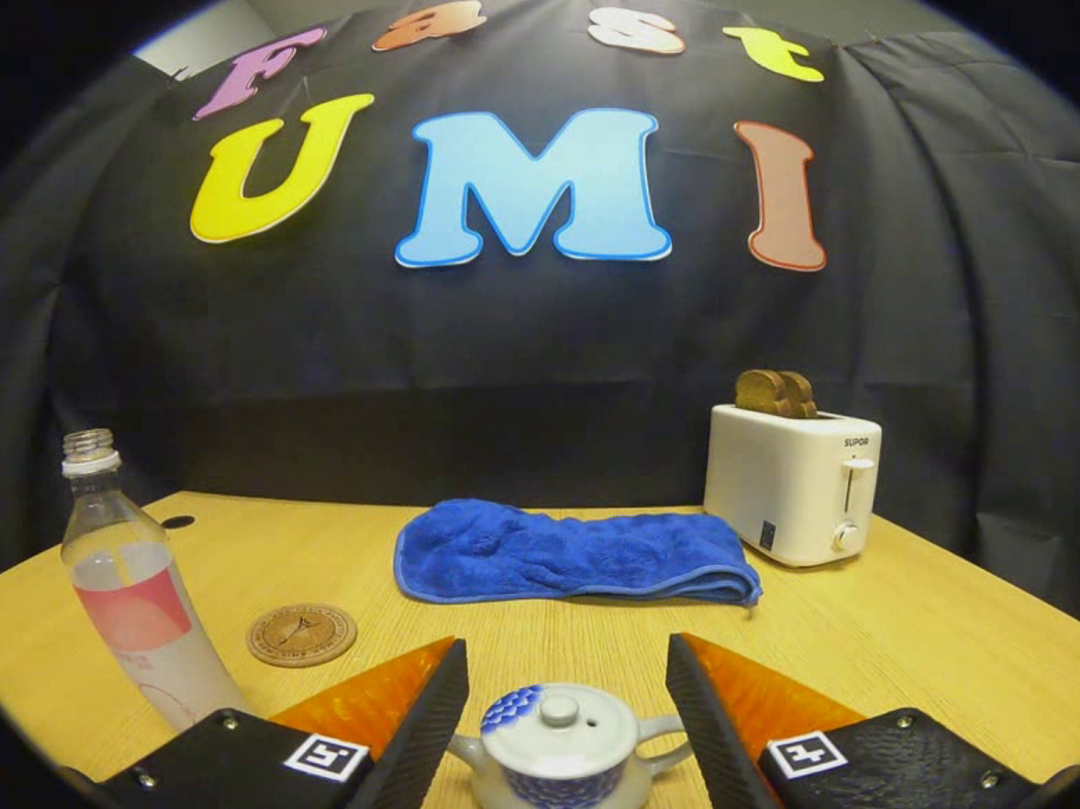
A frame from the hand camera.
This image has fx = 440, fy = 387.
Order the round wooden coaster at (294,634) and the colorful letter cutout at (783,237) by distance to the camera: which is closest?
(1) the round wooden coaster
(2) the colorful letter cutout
1
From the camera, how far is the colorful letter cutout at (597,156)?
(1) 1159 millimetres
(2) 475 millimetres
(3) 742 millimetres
2
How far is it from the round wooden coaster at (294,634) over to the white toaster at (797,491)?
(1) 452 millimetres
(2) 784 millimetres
1
